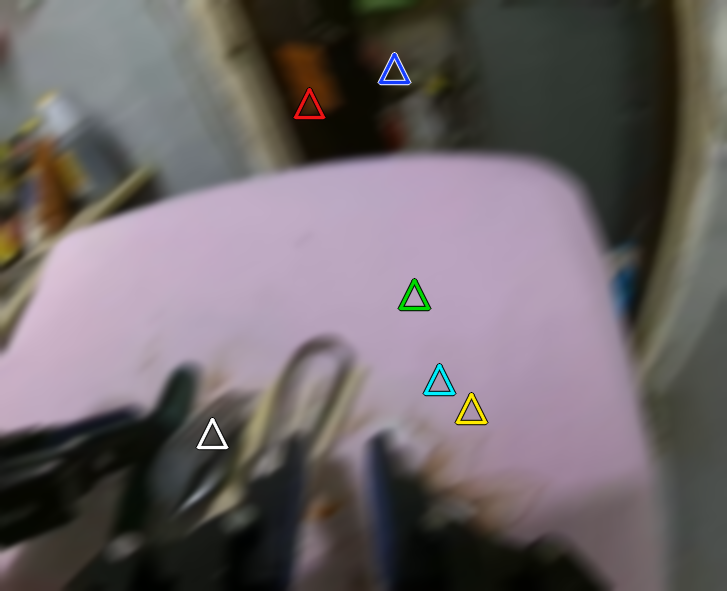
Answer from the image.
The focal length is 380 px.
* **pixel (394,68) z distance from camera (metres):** 1.534
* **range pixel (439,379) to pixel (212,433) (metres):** 0.101
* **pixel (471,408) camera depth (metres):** 0.131
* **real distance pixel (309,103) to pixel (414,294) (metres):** 1.275
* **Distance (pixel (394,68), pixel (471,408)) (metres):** 1.787
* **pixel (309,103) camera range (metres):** 1.231
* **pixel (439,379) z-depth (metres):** 0.144
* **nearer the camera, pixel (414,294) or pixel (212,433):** pixel (212,433)
